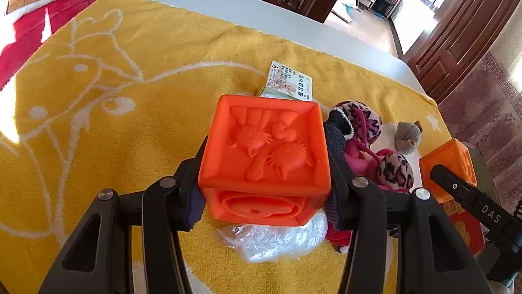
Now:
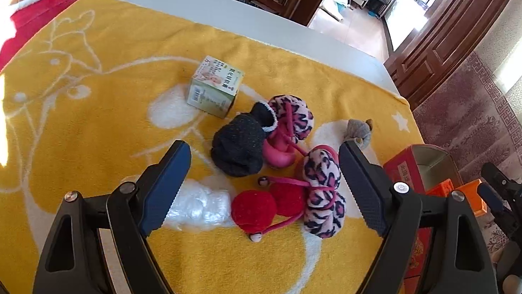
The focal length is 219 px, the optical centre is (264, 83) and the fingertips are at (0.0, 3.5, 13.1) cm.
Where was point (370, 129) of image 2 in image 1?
[420, 130]
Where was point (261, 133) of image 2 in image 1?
[343, 142]
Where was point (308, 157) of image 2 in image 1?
[386, 162]
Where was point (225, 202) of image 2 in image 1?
[325, 219]
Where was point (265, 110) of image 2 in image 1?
[341, 118]
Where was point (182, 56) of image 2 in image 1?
[233, 61]
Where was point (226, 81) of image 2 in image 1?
[299, 88]
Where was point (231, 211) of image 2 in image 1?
[327, 229]
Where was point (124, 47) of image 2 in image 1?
[165, 51]
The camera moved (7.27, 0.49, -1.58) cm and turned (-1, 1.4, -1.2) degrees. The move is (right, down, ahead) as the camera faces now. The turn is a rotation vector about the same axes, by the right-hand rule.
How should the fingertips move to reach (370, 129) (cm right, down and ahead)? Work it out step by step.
Same point in image 1: (420, 130)
Lens distortion: too large to triangulate
Estimated depth ≈ 28.5 cm
Right of the camera ≈ 15.2 cm
Down from the camera ≈ 6.7 cm
Offset = (right, down, depth) − fingertips = (15.2, 6.7, 28.5) − (0.0, 3.5, 13.1) = (15.2, 3.2, 15.4) cm
Would the fingertips close on that exact spot? no
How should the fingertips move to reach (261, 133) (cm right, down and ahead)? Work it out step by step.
Same point in image 1: (343, 142)
Lens distortion: too large to triangulate
Estimated depth ≈ 21.0 cm
Right of the camera = (x − centre x) × depth ÷ focal length = (261 − 264) × 21.0 ÷ 219 = -0.3 cm
Down from the camera = (y − centre y) × depth ÷ focal length = (133 − 83) × 21.0 ÷ 219 = 4.8 cm
Offset = (right, down, depth) − fingertips = (-0.3, 4.8, 21.0) − (0.0, 3.5, 13.1) = (-0.3, 1.3, 7.9) cm
Would the fingertips close on that exact spot? no
